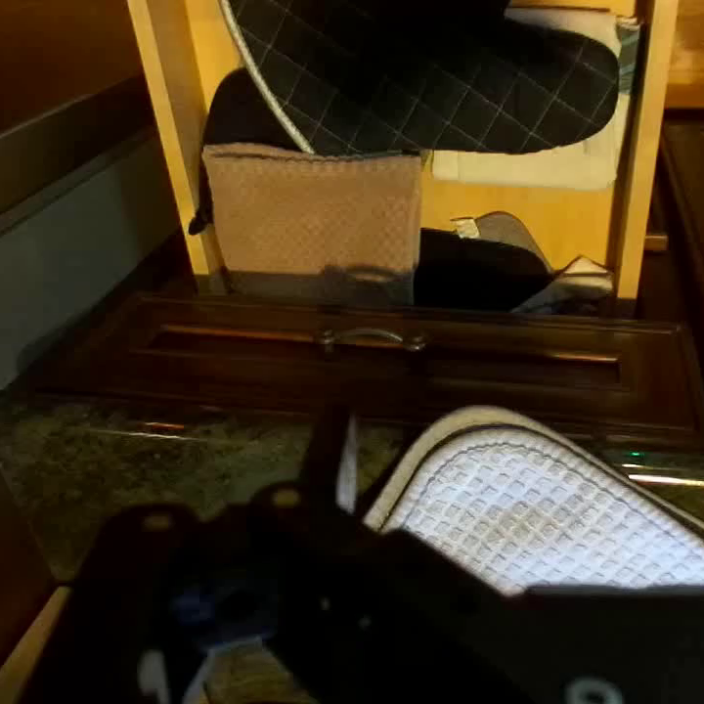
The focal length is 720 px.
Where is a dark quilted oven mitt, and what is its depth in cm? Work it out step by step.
Position in the image: (387, 74)
Edge pixels: (252, 77), (617, 77)
Span in the image = 617 - 252 = 365 px
Real span ≈ 31.6 cm
Distance from the camera = focal length × real span / span in the image = 720 × 31.6 / 365 = 62.3 cm
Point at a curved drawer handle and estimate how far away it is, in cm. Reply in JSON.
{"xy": [414, 343], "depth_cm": 59.0}
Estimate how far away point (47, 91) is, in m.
0.686
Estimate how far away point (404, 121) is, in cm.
63.6
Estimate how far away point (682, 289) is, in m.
0.662
